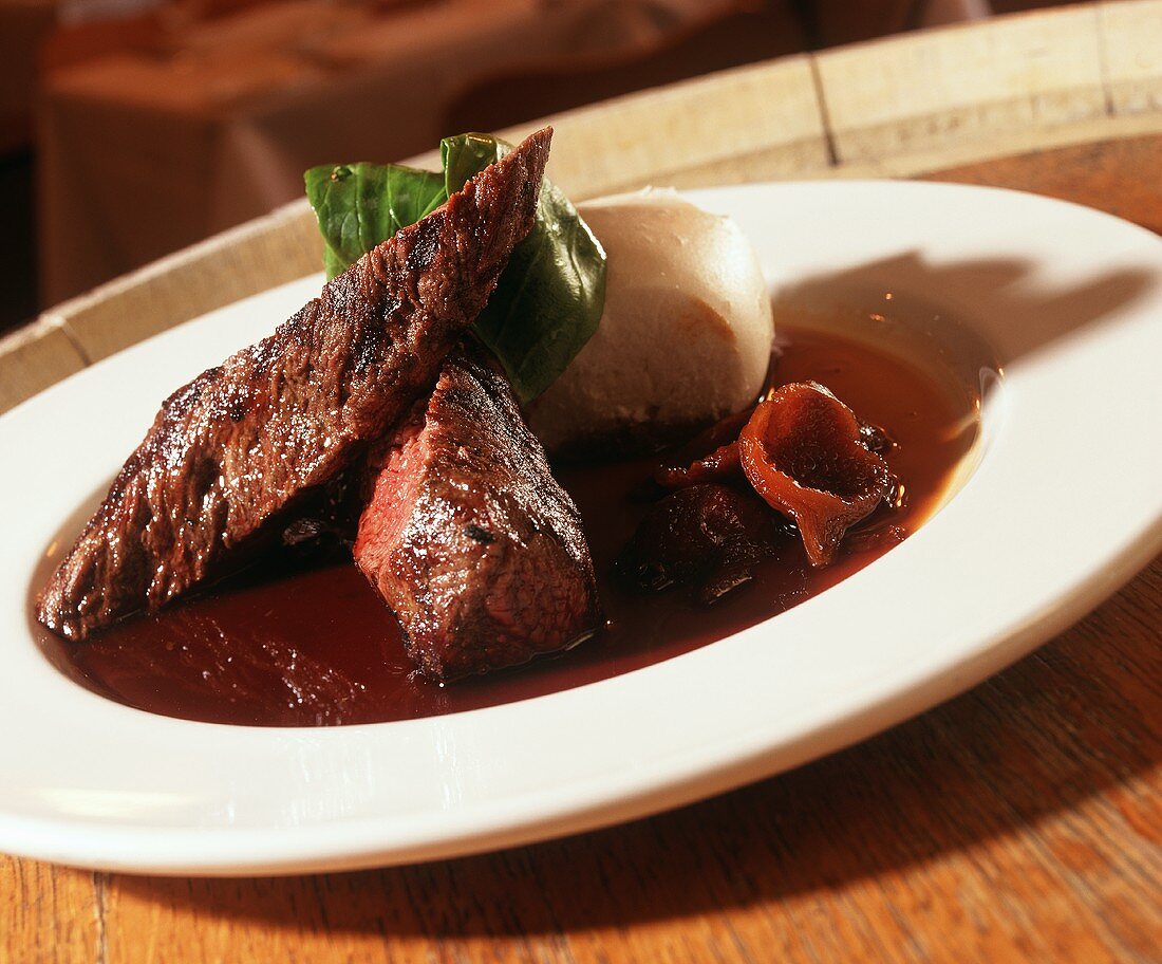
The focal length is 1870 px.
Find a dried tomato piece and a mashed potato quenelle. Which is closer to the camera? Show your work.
Dried tomato piece: pixel (811, 465), depth ≈ 34.5 cm
Mashed potato quenelle: pixel (661, 329), depth ≈ 39.7 cm
Compare the depths: 34.5 < 39.7
Closer: dried tomato piece
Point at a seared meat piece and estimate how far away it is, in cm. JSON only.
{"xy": [292, 404], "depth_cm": 34.2}
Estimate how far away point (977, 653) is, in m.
0.260
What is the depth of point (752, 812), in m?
0.267
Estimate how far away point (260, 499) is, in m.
0.344
